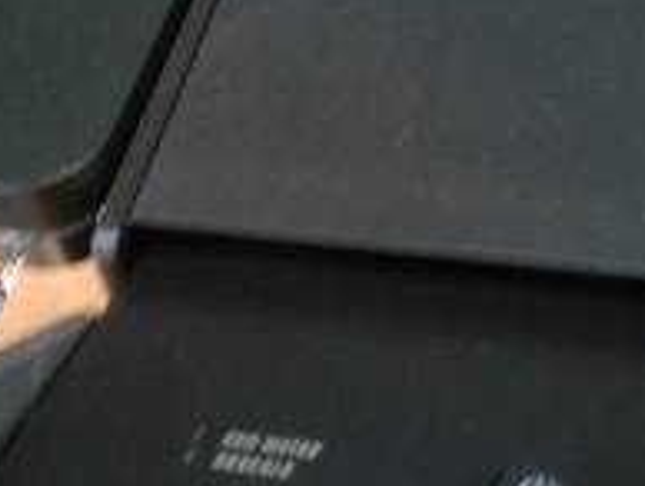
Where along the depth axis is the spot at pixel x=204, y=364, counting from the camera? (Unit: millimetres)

170 mm

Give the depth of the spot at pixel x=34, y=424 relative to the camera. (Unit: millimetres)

161 mm

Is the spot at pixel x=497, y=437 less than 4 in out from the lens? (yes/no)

No

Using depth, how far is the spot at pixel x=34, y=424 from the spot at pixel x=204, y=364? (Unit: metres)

0.028 m

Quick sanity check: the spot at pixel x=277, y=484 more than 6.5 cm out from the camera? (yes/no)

Yes

